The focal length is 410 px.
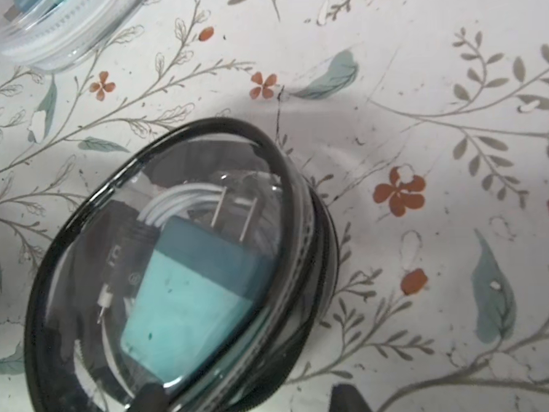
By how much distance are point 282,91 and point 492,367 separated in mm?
116

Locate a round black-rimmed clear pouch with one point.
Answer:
(173, 285)

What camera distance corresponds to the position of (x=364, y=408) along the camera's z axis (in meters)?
0.09

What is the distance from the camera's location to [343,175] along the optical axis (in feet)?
0.52

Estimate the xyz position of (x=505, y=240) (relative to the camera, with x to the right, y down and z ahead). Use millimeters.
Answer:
(75, 10, 141)

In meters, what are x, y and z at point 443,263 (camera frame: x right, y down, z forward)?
(0.056, 0.018, 0.145)

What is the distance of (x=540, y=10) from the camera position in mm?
148

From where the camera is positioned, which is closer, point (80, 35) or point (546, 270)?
point (546, 270)

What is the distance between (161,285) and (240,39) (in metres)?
0.11

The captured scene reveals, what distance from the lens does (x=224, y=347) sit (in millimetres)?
113

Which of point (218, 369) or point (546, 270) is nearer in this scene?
point (218, 369)

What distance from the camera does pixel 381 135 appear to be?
15.7 cm

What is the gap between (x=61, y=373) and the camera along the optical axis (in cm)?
12.9

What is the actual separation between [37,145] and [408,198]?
0.18 metres

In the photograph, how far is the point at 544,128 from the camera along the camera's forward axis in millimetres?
143

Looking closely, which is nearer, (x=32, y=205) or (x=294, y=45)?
(x=294, y=45)

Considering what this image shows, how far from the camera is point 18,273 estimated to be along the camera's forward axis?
0.630 feet

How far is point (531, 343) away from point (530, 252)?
26 millimetres
